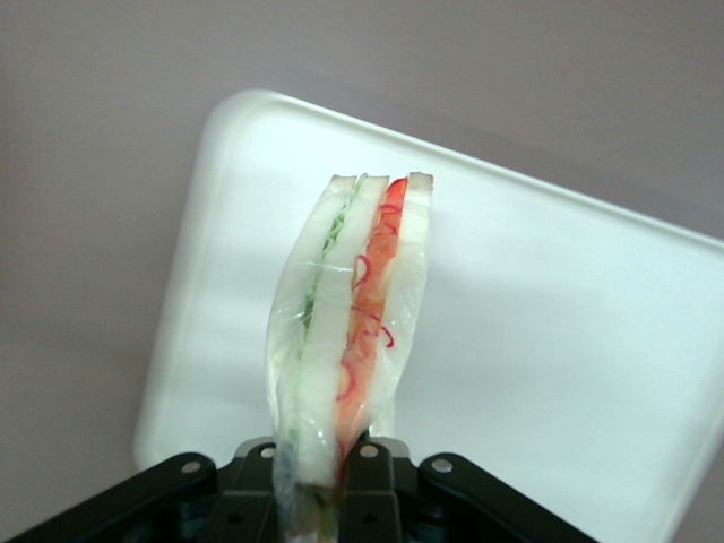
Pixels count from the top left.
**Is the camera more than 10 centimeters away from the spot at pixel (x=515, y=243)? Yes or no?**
Yes.

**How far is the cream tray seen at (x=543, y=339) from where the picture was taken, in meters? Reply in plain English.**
The cream tray seen at (x=543, y=339) appears at a camera distance of 0.293 meters.

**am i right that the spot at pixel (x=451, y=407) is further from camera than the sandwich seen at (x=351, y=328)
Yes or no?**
Yes.

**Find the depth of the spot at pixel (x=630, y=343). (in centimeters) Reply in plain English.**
The spot at pixel (x=630, y=343) is at a depth of 29.7 centimeters.

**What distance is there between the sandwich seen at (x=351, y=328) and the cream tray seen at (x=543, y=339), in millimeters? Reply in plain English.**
From the sandwich seen at (x=351, y=328) to the cream tray seen at (x=543, y=339) it is 209 millimeters.

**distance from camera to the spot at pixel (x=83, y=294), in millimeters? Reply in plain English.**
From where the picture was taken, the spot at pixel (x=83, y=294) is about 274 millimeters away.

